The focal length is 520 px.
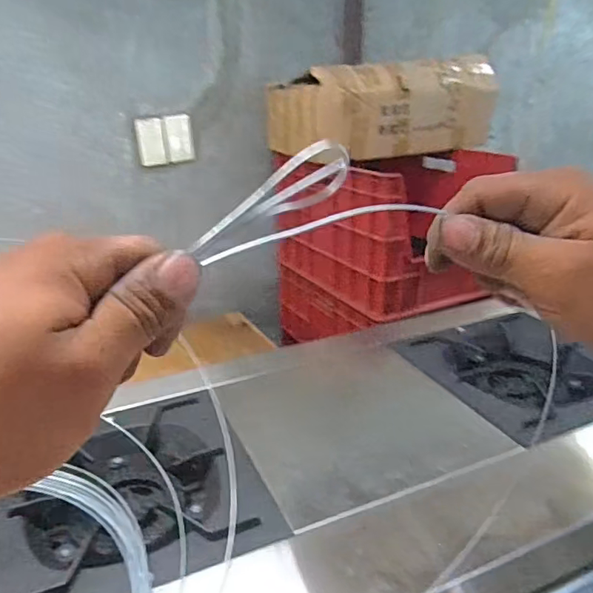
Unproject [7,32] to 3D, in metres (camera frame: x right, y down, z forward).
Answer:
(-0.681, -0.618, 1.205)

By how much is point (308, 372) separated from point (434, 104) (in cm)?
86.9

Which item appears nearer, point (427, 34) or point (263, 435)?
point (263, 435)

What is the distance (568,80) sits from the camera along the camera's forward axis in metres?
2.00

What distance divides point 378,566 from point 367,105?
40.29 inches

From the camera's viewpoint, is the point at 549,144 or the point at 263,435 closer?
the point at 263,435

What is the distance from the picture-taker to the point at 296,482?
0.59 m

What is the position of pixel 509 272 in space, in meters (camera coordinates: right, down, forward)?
(0.093, -0.010, 0.233)

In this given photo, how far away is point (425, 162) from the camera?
4.892ft

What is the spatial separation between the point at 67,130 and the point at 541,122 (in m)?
1.76

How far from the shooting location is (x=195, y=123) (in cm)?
141.1

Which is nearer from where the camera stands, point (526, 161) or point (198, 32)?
point (198, 32)

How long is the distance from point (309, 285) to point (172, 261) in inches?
52.12

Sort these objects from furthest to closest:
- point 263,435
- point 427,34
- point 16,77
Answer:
point 427,34 > point 16,77 > point 263,435

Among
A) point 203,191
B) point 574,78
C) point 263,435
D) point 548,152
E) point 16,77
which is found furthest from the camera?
point 548,152

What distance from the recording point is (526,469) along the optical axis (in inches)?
23.62

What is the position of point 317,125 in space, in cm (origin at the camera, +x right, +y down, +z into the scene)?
(4.5, -38.9, 120.7)

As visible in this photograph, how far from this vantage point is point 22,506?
550 mm

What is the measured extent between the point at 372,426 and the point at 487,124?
3.330 ft

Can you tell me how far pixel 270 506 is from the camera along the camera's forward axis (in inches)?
21.85

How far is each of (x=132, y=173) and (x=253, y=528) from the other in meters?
1.12

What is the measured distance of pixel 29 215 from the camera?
4.428ft

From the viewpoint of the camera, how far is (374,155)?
1284 mm
